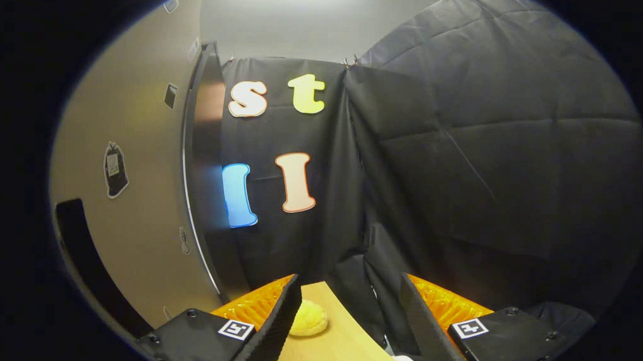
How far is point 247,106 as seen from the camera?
87.4cm

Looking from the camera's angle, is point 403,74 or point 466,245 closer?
point 466,245

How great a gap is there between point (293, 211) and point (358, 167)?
40.0cm

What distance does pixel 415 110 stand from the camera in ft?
1.972

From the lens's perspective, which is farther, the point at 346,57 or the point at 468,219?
the point at 346,57

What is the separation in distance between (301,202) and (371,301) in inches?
28.58

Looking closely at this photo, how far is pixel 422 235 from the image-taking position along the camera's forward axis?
25.84 inches

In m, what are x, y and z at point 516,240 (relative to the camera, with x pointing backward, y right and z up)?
(-0.300, 0.468, -0.160)

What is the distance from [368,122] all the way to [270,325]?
916 millimetres

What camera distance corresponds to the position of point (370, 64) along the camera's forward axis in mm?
842

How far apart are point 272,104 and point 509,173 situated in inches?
39.47

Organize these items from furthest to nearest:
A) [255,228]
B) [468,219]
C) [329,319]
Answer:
1. [255,228]
2. [329,319]
3. [468,219]

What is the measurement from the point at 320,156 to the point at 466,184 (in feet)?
2.358

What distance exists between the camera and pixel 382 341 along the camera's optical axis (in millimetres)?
814

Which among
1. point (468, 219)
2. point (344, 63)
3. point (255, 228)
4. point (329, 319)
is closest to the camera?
point (468, 219)

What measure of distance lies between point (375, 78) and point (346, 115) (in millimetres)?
301

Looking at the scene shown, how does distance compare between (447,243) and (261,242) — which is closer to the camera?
(447,243)

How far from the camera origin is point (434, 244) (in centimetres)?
59.6

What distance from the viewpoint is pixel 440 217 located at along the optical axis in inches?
21.65

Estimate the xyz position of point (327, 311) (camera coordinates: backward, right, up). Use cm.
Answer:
(-61.8, 0.5, -55.7)

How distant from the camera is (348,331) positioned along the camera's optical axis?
0.488 meters

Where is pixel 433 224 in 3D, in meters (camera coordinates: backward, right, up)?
(-0.587, 0.371, -0.167)

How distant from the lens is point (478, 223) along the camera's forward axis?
41.3 cm
